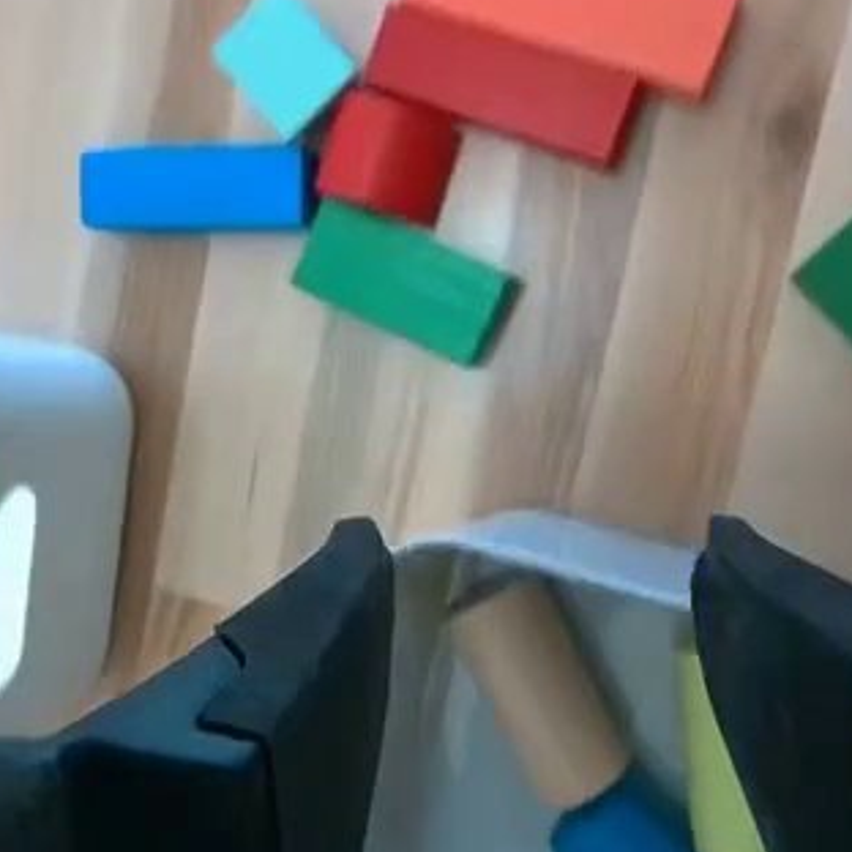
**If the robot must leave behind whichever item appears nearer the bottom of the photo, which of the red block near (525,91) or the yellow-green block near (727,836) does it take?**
the red block

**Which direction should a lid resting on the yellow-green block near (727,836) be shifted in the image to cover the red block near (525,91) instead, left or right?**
left

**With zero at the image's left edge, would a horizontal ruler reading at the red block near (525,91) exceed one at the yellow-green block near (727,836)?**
no

